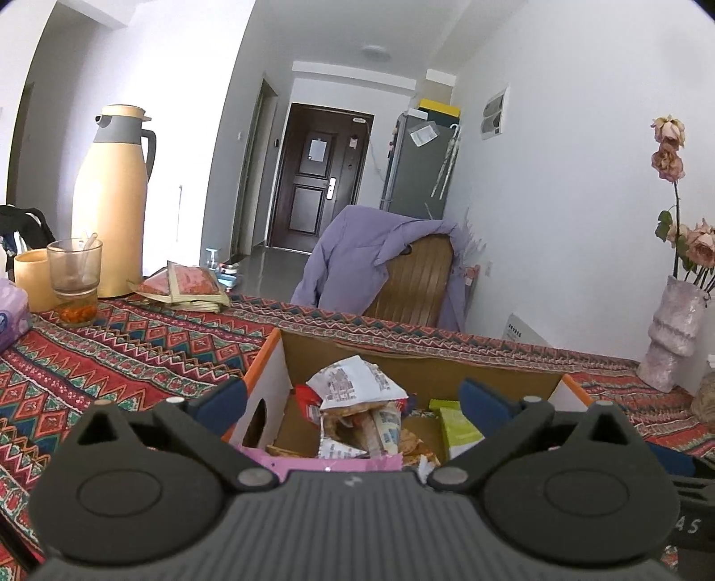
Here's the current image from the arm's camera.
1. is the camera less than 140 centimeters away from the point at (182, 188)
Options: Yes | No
No
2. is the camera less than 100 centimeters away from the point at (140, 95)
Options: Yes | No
No
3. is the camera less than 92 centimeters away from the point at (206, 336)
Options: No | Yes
Yes
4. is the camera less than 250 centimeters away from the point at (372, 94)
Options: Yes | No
No
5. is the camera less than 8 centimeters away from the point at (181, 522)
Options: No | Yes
Yes
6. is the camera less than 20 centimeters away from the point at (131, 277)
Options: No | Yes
No
